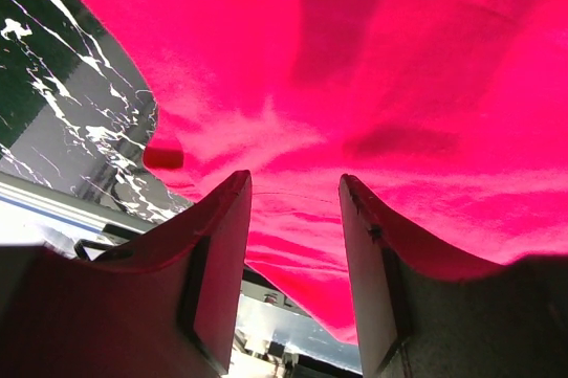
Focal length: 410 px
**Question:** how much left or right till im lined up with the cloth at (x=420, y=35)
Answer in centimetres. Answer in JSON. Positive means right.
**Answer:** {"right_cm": 3.5}

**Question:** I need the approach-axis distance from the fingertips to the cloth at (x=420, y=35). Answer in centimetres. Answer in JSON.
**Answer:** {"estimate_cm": 1.2}

